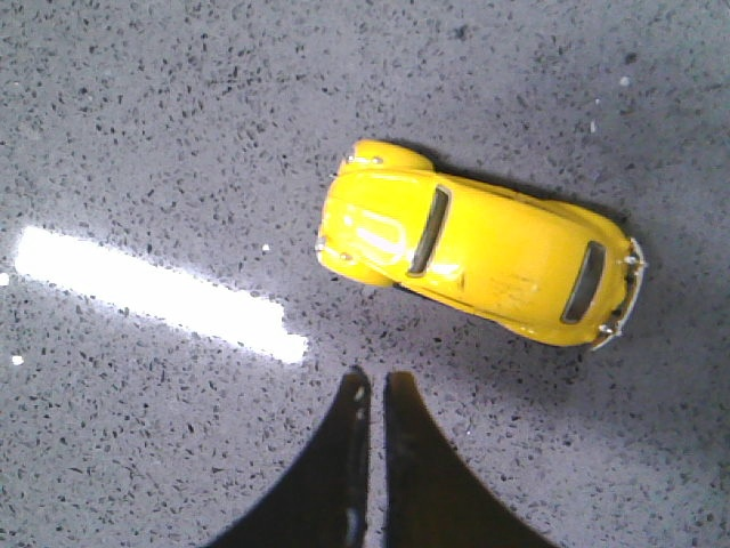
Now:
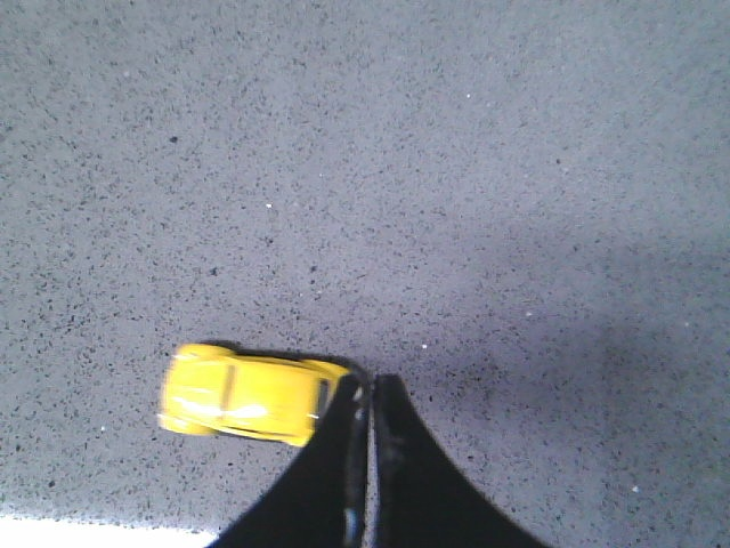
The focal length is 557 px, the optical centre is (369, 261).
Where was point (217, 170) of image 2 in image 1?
out of view
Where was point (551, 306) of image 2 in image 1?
out of view
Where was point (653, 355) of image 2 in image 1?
out of view
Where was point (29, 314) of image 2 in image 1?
[173, 52]
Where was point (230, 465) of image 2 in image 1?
[438, 341]
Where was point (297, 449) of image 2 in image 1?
[540, 344]
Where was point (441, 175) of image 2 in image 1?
out of view
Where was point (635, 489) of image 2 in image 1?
out of view
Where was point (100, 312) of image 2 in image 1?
[277, 69]
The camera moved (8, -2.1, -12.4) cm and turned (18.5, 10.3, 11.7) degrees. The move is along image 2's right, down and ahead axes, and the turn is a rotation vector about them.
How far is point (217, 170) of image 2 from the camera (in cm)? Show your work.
Same point in image 1: out of view, so can't triangulate
Depth ≈ 36.2 cm
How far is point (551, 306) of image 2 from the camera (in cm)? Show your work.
Same point in image 1: out of view, so can't triangulate
Depth ≈ 35.7 cm
